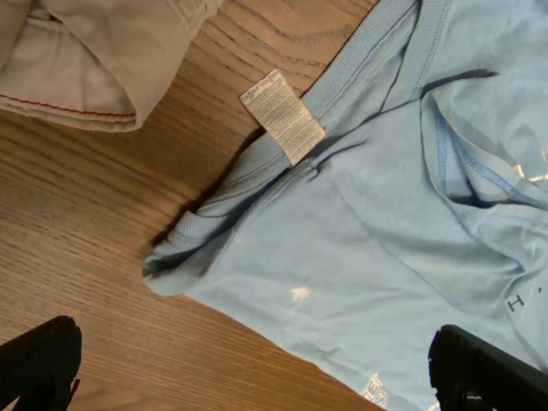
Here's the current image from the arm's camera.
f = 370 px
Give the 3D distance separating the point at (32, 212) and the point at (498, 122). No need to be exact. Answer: Approximately 28 centimetres
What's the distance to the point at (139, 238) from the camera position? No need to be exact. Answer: Approximately 22 centimetres
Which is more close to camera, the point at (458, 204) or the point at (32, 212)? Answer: The point at (32, 212)
